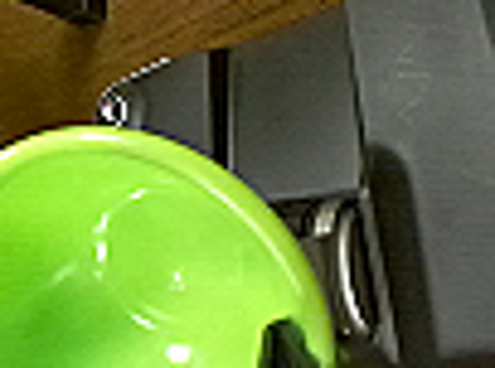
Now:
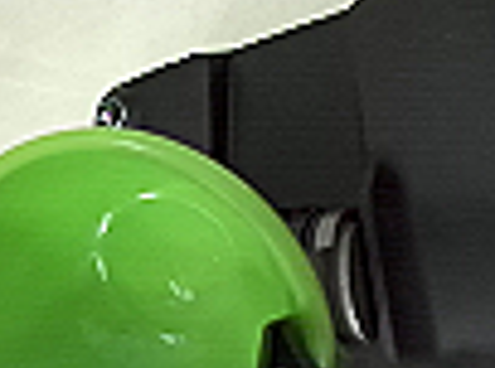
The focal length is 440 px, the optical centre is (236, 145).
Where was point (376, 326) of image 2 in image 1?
[376, 313]
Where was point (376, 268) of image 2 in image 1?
[376, 256]
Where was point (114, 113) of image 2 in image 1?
[114, 112]
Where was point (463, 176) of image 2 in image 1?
[462, 164]
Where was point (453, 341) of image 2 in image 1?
[454, 327]
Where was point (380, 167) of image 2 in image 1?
[380, 157]
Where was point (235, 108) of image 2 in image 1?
[235, 104]
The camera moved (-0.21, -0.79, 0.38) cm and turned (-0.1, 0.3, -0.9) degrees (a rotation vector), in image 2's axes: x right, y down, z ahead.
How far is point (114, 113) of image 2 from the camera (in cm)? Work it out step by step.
In image 1: (114, 112)
Lens distortion: small
Corrected for the turn = (114, 112) rotated by (0.1, -0.3, 0.9) degrees = (112, 109)
Parallax in y = 109 − 113 = -4 px, too small to triangulate
Depth by eye ≈ 64.6 cm
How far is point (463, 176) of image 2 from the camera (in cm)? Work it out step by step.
In image 1: (462, 164)
Lens distortion: small
Corrected for the turn = (462, 164) rotated by (0.1, -0.3, 0.9) degrees = (459, 167)
Parallax in y = 167 − 176 = -9 px, too small to triangulate
Depth by eye ≈ 38.4 cm
